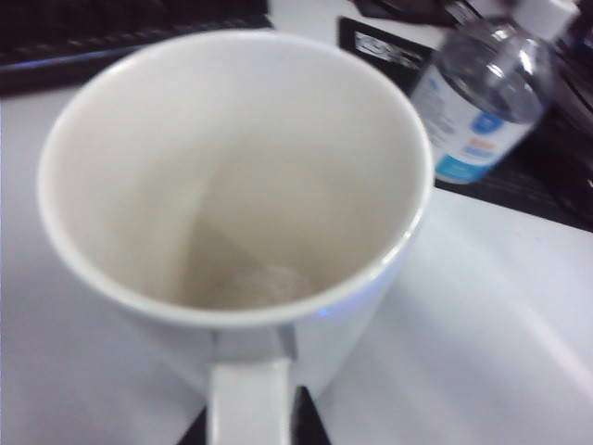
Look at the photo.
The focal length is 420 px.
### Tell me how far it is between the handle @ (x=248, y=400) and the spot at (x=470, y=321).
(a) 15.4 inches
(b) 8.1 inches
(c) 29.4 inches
(b) 8.1 inches

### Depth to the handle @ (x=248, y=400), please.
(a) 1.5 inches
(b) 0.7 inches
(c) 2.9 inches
(c) 2.9 inches

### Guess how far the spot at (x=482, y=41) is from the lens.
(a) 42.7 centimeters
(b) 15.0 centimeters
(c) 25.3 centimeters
(c) 25.3 centimeters

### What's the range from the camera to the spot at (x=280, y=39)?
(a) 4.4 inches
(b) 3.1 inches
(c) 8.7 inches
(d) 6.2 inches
(a) 4.4 inches

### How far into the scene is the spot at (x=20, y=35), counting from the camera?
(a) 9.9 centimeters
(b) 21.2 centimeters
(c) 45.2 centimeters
(b) 21.2 centimeters

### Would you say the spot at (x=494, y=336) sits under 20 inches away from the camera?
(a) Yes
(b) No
(a) Yes

